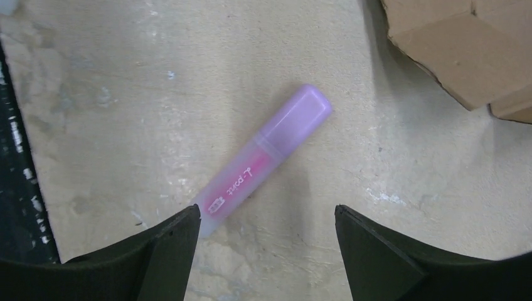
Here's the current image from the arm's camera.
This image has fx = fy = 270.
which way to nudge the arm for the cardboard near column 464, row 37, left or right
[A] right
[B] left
[A]
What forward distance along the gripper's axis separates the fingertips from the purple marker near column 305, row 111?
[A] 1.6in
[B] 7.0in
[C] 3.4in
[A]
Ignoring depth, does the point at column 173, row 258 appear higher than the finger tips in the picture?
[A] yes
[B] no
[B]
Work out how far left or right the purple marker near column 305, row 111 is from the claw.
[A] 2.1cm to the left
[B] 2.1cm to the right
[B]
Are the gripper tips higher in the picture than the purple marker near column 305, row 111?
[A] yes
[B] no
[B]
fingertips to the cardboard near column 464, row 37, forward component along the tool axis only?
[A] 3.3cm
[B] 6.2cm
[B]
